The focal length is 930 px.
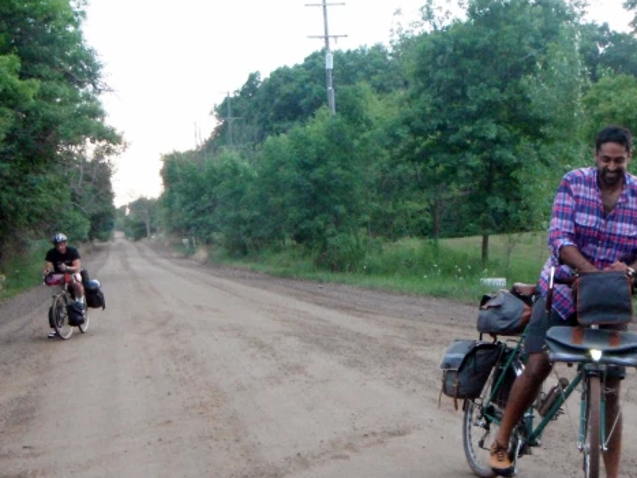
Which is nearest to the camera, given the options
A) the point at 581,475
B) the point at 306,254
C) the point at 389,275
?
the point at 581,475

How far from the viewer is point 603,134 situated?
5.17 m

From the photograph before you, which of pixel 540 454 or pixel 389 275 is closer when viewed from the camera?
pixel 540 454

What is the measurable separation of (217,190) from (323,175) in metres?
25.9

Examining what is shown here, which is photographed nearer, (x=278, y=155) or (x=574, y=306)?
(x=574, y=306)

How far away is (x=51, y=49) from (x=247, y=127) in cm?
4632

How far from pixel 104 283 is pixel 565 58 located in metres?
17.1

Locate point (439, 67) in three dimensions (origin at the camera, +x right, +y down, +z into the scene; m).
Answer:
(3.82, -5.40, 29.44)

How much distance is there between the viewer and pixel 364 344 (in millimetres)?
12676

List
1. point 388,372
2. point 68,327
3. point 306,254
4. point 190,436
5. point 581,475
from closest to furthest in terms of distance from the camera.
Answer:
point 581,475 < point 190,436 < point 388,372 < point 68,327 < point 306,254

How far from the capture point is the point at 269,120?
75632 mm

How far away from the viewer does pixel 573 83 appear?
83.8 feet

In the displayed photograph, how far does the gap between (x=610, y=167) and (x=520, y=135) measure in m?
24.8

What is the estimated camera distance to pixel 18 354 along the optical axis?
12917 millimetres

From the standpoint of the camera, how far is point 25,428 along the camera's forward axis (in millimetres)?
7838

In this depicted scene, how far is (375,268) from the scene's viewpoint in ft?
109

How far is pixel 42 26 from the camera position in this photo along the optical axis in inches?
1320

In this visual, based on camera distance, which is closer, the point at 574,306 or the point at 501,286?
the point at 574,306

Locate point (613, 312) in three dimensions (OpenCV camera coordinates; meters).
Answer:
(1.49, 0.37, 4.76)

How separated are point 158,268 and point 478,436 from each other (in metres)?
42.2

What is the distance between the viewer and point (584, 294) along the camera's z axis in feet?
15.8

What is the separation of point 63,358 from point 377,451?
669 centimetres

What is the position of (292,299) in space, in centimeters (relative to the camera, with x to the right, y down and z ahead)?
(-61, 142, 2193)
